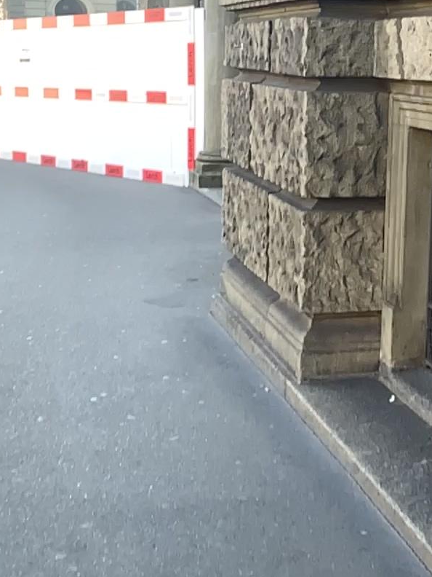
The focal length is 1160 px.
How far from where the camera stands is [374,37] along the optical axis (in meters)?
4.61

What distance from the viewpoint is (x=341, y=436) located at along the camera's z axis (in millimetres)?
4416

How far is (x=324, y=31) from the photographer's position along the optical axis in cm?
480

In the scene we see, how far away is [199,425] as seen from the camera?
4.64m

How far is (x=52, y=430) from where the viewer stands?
4628 millimetres

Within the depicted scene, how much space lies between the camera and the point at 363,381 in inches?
196
